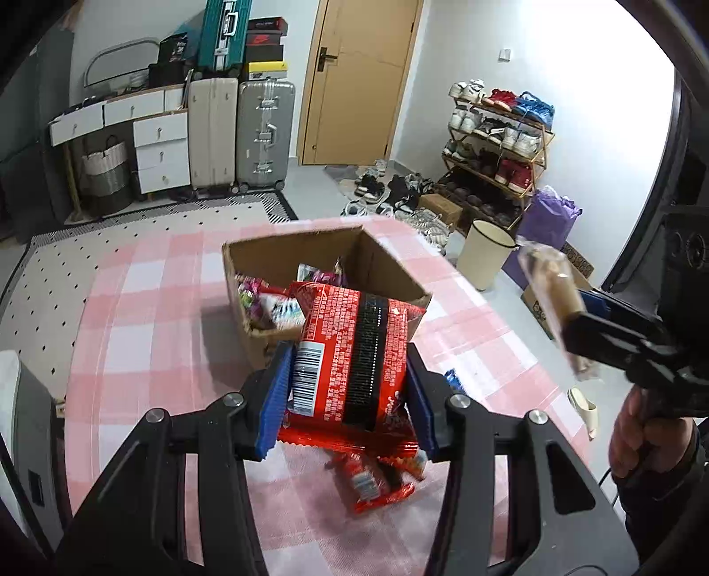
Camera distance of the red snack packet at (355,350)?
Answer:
108 mm
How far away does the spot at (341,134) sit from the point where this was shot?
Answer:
2439 mm
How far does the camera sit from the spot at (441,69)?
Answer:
1964 mm
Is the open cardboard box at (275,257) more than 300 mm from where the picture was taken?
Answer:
Yep
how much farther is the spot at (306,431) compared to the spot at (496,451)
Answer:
36 mm
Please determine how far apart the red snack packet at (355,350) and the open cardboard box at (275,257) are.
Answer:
303 mm
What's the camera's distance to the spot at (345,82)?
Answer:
2063 mm
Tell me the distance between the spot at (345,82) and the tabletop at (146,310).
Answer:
2584 mm
